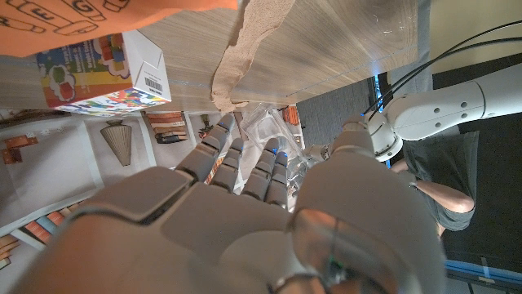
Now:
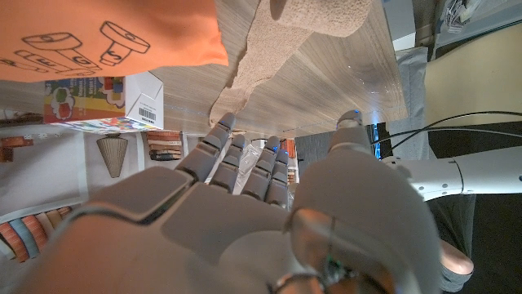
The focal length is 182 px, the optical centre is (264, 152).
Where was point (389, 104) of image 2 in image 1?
[400, 46]
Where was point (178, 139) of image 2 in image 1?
[180, 119]
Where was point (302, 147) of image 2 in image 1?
[304, 113]
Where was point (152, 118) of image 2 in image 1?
[159, 89]
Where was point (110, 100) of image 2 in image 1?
[113, 71]
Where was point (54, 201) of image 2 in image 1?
[73, 195]
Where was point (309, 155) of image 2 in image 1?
[311, 121]
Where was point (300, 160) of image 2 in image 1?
[303, 127]
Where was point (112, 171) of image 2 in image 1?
[122, 160]
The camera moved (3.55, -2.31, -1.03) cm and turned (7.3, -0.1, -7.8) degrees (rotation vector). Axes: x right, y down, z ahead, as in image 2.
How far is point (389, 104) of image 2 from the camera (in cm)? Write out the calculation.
Same point in image 1: (400, 46)
Lens distortion: small, but non-square pixels can throw off triangulation
Depth by eye ≈ 55.8 cm
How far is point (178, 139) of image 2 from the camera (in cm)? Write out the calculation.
Same point in image 1: (180, 119)
Lens distortion: small
Without the rotation = (180, 119) rotated by (-7.3, 0.1, 7.8) degrees = (186, 132)
Parallax in x = 186 - 178 = 8 px, too small to triangulate
Depth by eye ≈ 75.0 cm
